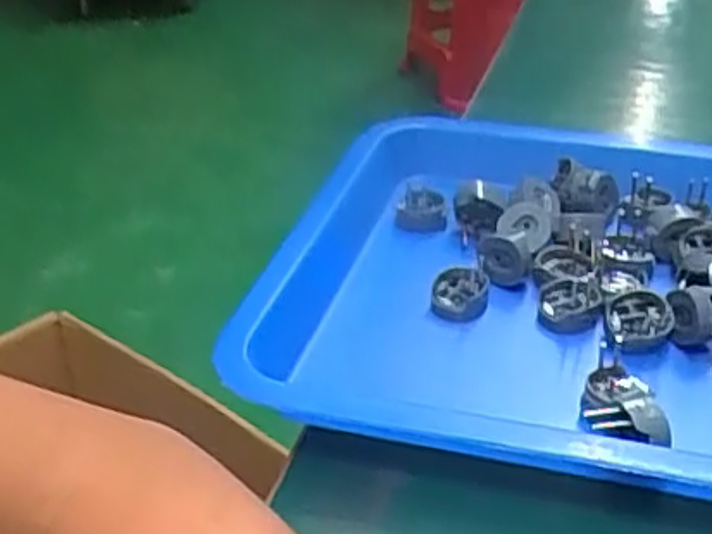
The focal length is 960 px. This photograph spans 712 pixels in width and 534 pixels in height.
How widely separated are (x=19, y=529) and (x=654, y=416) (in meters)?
0.223

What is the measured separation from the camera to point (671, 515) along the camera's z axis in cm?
35.1

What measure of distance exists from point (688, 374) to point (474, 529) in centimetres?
12.6

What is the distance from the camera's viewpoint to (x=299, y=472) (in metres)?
0.367

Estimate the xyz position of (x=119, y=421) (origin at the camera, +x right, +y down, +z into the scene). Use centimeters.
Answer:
(-7.7, 5.0, 31.5)

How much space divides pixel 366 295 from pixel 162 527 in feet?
0.732

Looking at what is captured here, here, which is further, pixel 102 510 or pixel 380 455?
pixel 380 455

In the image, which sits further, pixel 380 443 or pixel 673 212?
pixel 673 212

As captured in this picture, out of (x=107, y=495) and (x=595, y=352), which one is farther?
(x=595, y=352)

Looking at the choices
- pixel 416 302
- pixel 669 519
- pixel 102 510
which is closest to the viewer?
pixel 102 510

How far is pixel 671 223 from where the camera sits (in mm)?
478

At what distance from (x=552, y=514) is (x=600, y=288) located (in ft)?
0.418

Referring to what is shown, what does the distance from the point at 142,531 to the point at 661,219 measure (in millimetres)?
321

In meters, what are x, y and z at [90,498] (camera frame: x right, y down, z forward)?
(-0.074, 0.065, 0.272)

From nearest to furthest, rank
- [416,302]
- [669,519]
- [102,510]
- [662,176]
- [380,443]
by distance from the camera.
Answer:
1. [102,510]
2. [669,519]
3. [380,443]
4. [416,302]
5. [662,176]

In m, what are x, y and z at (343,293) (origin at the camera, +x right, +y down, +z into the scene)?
(-0.006, 0.013, 0.475)

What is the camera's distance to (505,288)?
0.467 m

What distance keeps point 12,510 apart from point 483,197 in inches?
11.85

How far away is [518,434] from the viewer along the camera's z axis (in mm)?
341

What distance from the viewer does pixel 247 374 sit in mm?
377

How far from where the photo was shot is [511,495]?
362 millimetres

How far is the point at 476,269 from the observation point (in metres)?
0.456

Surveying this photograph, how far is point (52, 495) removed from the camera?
27.2 centimetres
